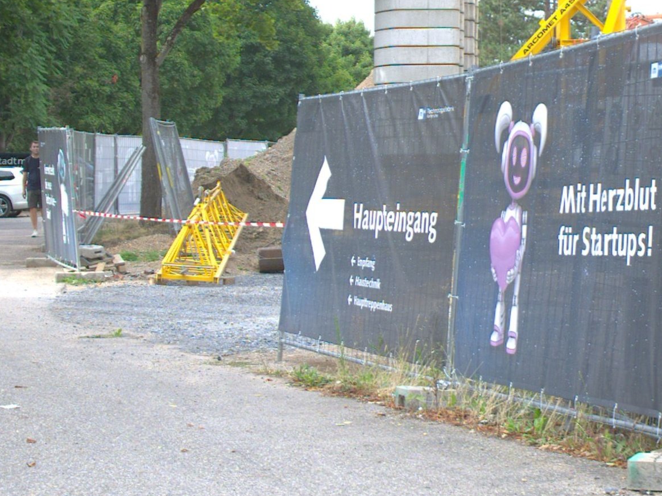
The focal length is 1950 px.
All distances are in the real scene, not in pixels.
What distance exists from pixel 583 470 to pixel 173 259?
1899 centimetres

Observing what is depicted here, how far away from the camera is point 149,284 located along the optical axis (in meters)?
24.3

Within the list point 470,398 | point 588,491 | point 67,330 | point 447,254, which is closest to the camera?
point 588,491

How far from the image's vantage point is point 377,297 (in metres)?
13.0

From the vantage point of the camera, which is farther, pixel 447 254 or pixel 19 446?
pixel 447 254

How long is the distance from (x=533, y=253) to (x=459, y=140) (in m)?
1.45

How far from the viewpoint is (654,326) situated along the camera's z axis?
8.70 metres

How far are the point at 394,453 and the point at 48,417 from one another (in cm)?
262

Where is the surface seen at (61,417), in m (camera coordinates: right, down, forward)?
(-1.60, 1.00, 11.64)

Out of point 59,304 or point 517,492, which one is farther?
point 59,304

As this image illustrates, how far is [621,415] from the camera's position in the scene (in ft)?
30.0

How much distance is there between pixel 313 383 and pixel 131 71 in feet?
219

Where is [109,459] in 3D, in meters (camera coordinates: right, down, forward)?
(-1.11, 1.06, 9.82)

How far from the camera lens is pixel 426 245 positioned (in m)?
12.2

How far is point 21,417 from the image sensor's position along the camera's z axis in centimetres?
1167

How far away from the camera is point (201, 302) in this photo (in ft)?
70.9

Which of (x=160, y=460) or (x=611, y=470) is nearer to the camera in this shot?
(x=611, y=470)

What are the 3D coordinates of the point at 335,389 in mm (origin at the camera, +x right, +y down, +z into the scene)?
(27, 918, 12696)

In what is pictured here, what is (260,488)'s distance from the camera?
8867 mm

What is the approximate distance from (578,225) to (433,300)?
2.38 meters

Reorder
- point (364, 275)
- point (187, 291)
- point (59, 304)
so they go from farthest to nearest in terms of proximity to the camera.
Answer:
1. point (187, 291)
2. point (59, 304)
3. point (364, 275)

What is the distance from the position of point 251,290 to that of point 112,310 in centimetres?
286

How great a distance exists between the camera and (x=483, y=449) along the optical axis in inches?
395
